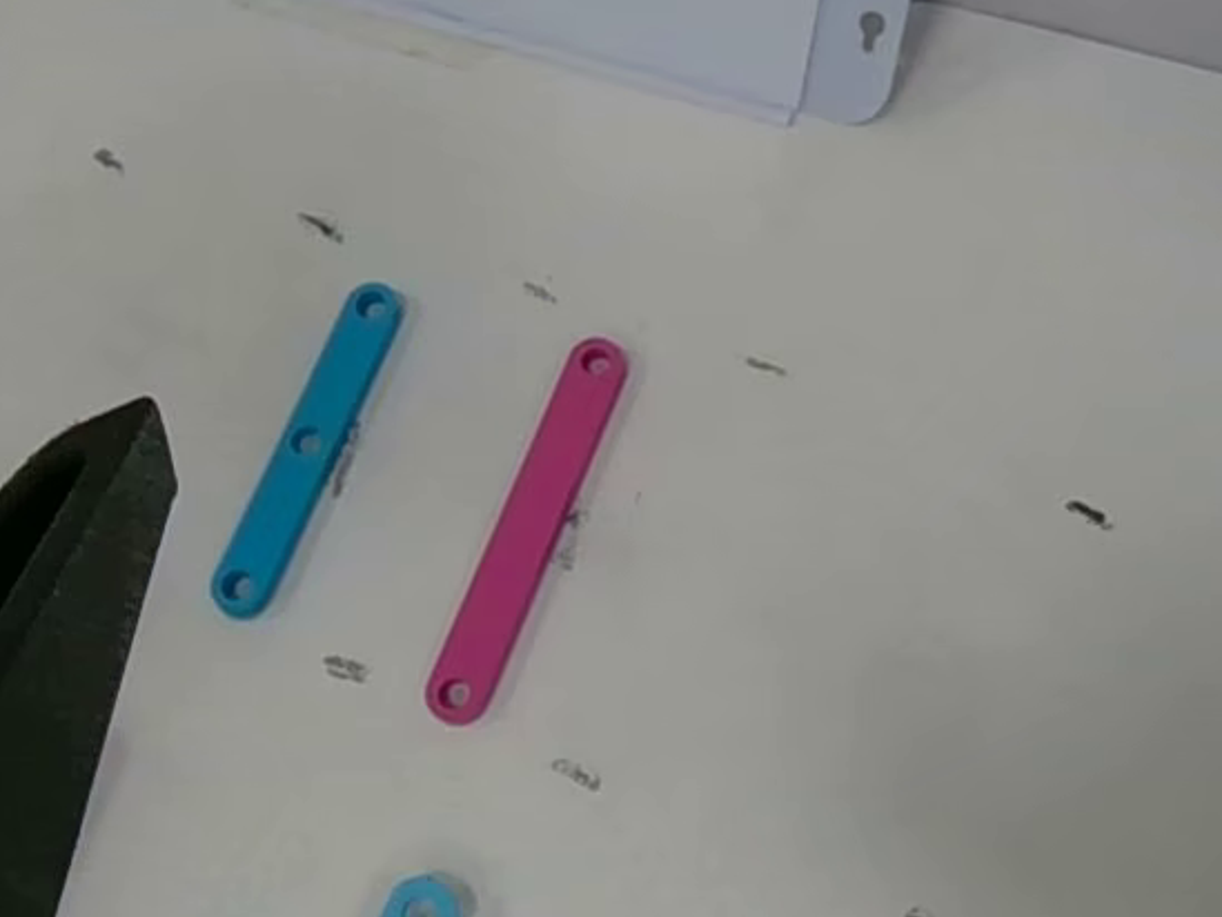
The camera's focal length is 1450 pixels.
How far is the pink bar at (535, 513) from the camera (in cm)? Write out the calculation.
True span ≈ 12.9 cm
Opposite edges: (446, 722), (609, 341)
Span in pixels = √((609 - 446)² + (722 - 341)²) = 414 px
Depth = focal length · true span / span in pixels = 1450 · 12.9 / 414 = 45.2 cm
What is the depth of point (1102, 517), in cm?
42.2
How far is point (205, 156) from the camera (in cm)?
51.6
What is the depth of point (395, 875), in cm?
40.6
